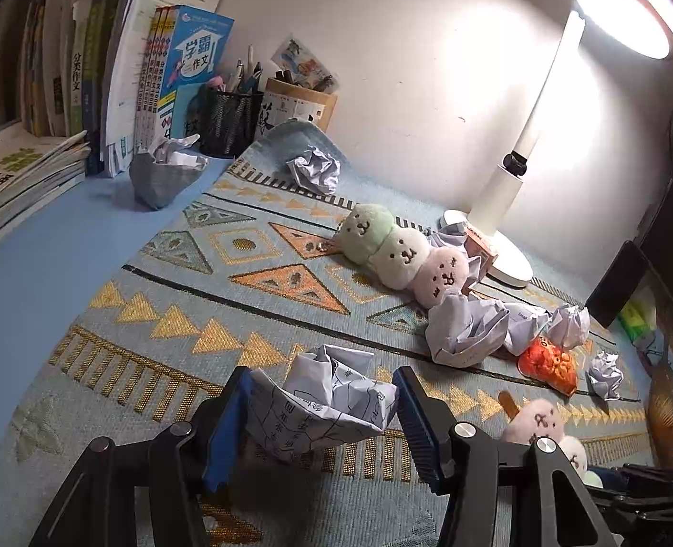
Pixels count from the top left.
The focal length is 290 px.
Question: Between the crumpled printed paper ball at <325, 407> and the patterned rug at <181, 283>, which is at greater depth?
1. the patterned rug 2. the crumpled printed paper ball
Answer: 1.

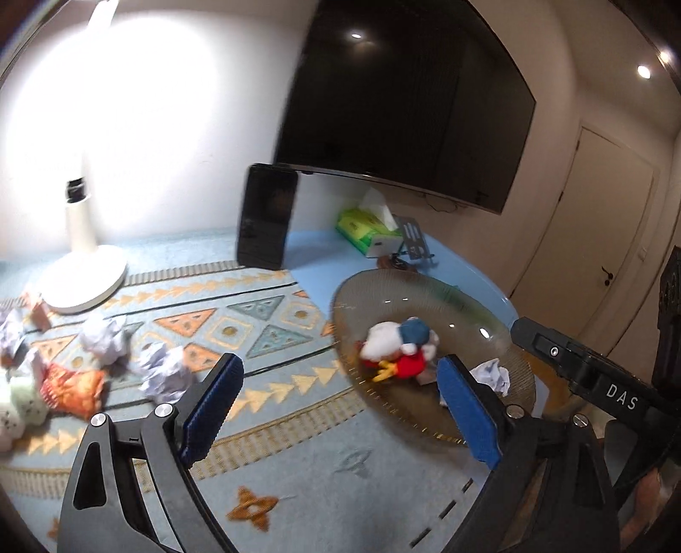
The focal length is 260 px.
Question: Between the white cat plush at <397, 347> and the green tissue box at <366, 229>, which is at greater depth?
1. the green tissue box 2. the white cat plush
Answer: 1.

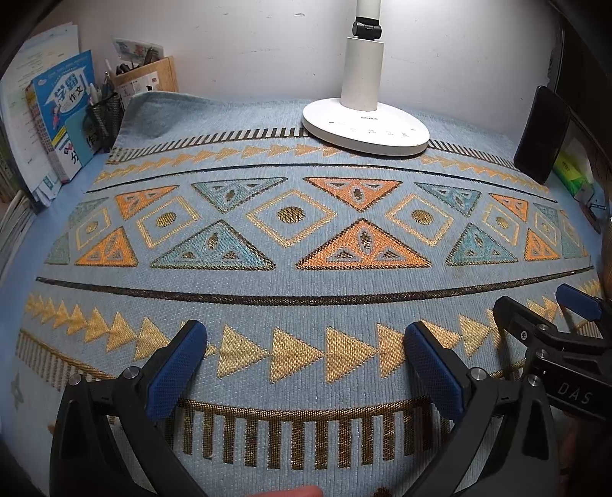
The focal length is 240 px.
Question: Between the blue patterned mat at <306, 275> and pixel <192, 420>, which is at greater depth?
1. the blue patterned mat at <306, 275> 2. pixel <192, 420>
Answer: 1.

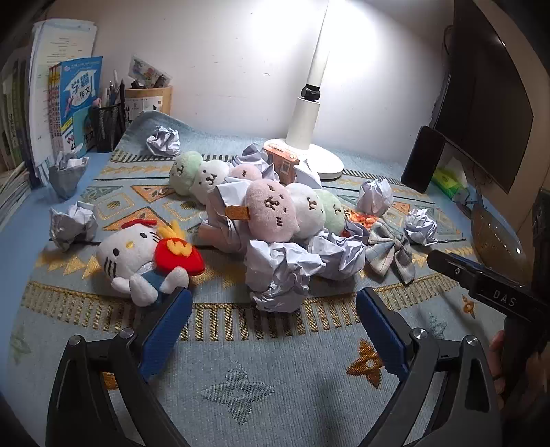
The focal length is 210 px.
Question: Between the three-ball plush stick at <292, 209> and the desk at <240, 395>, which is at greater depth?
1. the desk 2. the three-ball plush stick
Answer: 2.

